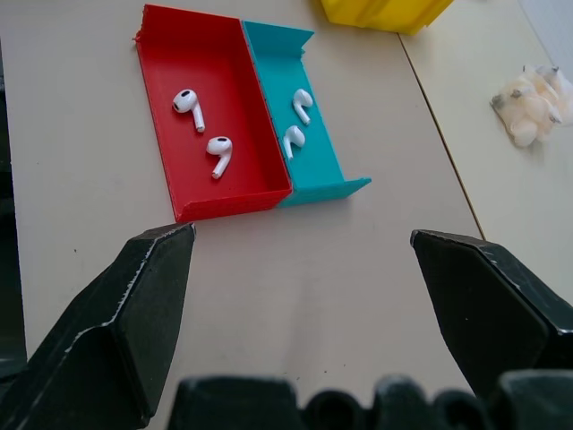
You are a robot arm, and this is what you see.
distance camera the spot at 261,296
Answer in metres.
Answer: 0.230 metres.
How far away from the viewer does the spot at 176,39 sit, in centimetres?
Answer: 26.3 centimetres.
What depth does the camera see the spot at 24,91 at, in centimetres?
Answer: 21.2 centimetres.
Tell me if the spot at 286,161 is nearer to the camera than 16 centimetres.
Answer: No.
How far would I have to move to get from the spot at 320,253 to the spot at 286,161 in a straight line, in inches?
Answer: 2.8 inches.
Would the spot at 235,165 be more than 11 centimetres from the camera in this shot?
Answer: Yes.
